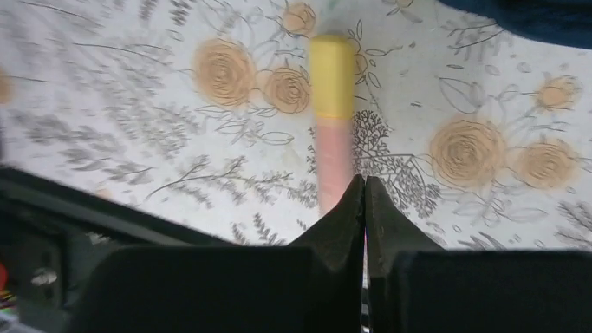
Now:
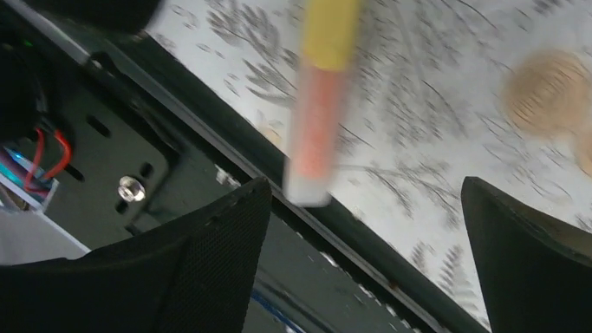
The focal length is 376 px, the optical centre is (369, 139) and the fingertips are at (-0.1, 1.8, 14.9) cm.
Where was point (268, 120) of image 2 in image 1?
[97, 183]
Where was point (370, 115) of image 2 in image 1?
[142, 147]
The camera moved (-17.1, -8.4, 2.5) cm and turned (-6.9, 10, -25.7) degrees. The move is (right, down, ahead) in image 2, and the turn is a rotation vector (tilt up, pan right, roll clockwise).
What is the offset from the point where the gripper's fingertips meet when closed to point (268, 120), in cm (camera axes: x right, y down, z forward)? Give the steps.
Same point in image 1: (97, 183)
Lens distortion: small
Corrected for the turn = (97, 183) rotated by (6.9, -10, 25.7) degrees = (-1, -18)
Shift in x = -1 - 268 = -269 px
Pixels from centre = -1 - 369 = -370 px
Depth = (focal length × move right - pixels from centre × move ahead) / shift = (376 × (-17.1) - (-370) × 2.5) / (-269) = (-6429.6 - (-925)) / (-269) = -5504.6 / (-269) = 20.5 cm
Right of the camera = (x - centre x) × depth / focal length = (268 - 369) × 20.5 / 376 = -5.5 cm
Down from the camera = (y - centre y) × depth / focal length = (120 - 139) × 20.5 / 376 = -1.0 cm
Offset = (right, down, depth) - fingertips = (-5.5, -1.0, 20.5) - (-0.1, 1.8, 14.9) = (-5.4, -2.8, 5.6) cm
Would closing now pinch that exact spot? no
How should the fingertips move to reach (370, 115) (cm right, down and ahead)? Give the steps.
Same point in image 1: (142, 147)
Lens distortion: small
Corrected for the turn = (142, 147) rotated by (6.9, -10, 25.7) degrees = (70, -30)
Shift in x = 70 - 370 = -300 px
Pixels from centre = 70 - 369 = -299 px
Depth = (focal length × move right - pixels from centre × move ahead) / shift = (376 × (-17.1) - (-299) × 2.5) / (-300) = (-6429.6 - (-747.5)) / (-300) = -5682.1 / (-300) = 18.9 cm
Right of the camera = (x - centre x) × depth / focal length = (370 - 369) × 18.9 / 376 = 0.1 cm
Down from the camera = (y - centre y) × depth / focal length = (115 - 139) × 18.9 / 376 = -1.2 cm
Offset = (right, down, depth) - fingertips = (0.1, -1.2, 18.9) - (-0.1, 1.8, 14.9) = (0.2, -3.0, 4.0) cm
Would closing now pinch that exact spot? no
